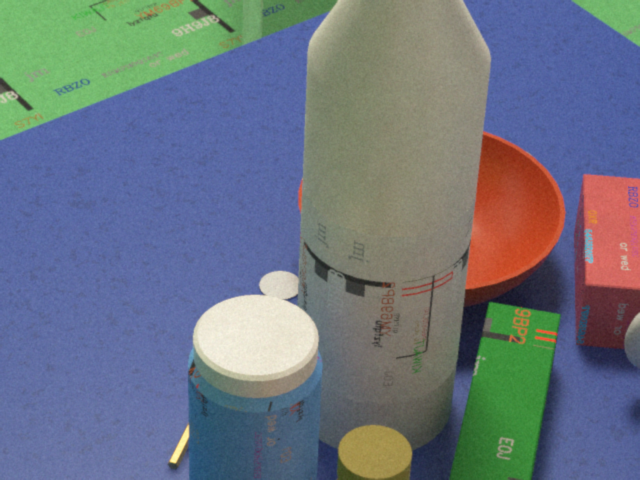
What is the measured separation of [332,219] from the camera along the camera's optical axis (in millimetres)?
958

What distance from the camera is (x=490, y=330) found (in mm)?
1074

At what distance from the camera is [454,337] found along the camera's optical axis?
1027mm

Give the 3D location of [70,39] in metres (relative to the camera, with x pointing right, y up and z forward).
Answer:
(-0.380, 0.305, 2.967)

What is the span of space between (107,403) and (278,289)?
0.438ft

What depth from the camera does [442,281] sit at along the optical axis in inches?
38.71

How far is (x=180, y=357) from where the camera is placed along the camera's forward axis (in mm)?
1104

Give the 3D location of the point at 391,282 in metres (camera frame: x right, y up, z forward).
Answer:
(0.036, -0.021, 0.970)

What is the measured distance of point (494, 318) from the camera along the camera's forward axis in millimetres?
1082

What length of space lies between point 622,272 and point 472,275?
10.0 cm

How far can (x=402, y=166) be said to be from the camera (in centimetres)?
92.3

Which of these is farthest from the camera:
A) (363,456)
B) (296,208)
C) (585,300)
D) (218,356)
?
(296,208)

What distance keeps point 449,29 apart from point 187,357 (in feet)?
0.96

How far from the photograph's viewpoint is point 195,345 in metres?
0.92

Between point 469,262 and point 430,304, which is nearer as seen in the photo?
point 430,304

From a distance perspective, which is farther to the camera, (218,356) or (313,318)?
(313,318)

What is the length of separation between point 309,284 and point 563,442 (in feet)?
0.58
